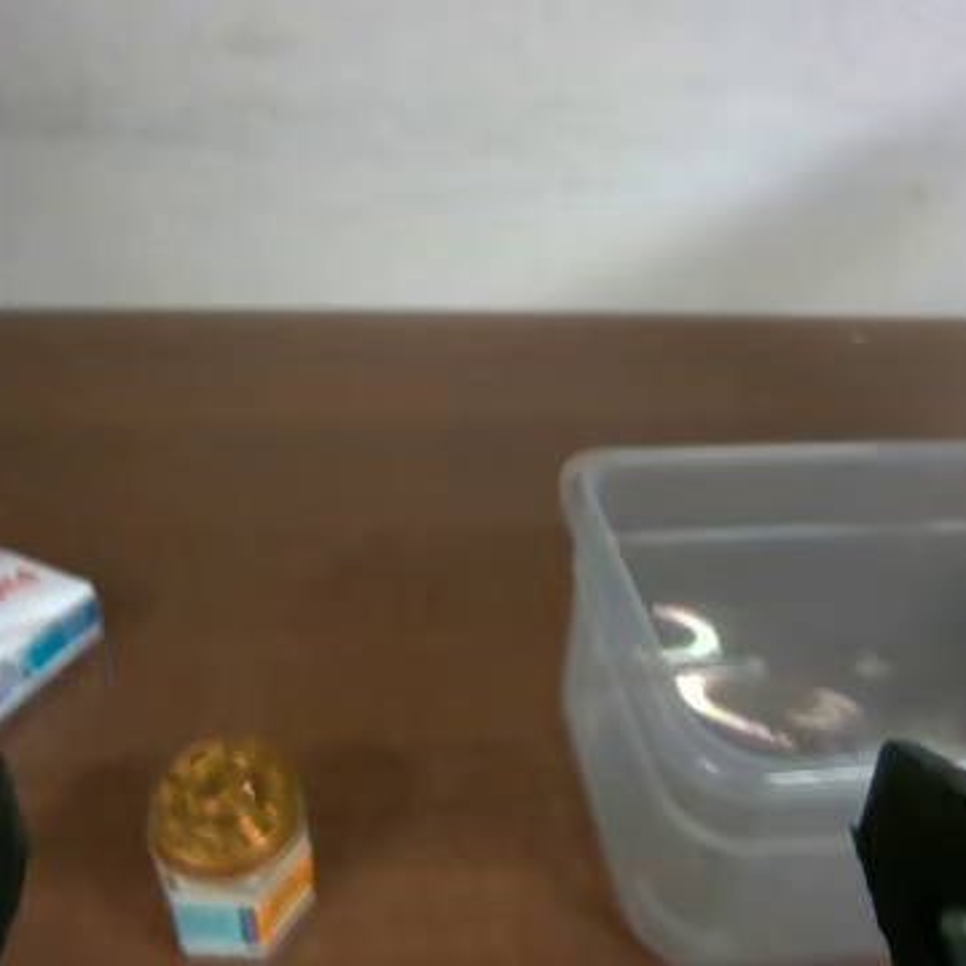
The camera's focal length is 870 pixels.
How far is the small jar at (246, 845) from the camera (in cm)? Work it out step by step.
Physical size ~ 3.8 cm
Opposite edges: (155, 862), (306, 835)
Size in pixels = sqrt((306 - 155)**2 + (862 - 835)**2) = 153 px
Distance from the camera = focal length * physical size / size in pixels = 870 * 3.8 / 153 = 21.6 cm
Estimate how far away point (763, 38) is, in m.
0.566
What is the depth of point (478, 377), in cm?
55.9
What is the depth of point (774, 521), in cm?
31.3
